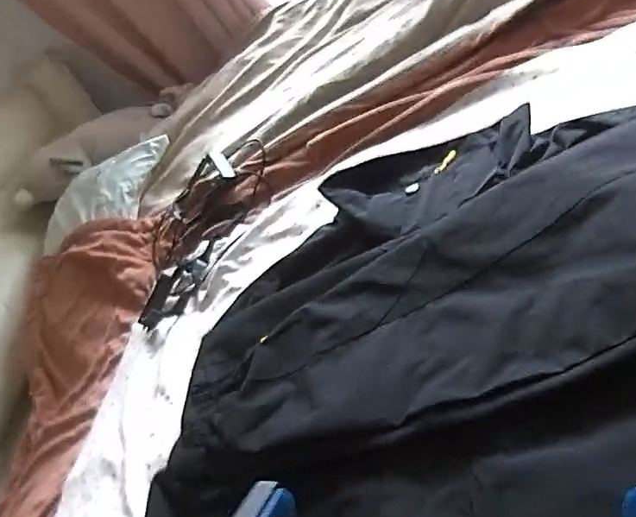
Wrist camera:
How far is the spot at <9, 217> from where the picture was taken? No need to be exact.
126 cm.

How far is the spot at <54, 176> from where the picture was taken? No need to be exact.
126 cm.

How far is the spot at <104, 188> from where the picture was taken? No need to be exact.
108 cm.

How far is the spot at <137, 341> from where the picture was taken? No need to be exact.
79 cm.

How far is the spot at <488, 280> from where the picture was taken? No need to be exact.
35 cm.

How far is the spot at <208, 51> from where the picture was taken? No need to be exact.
151 cm.

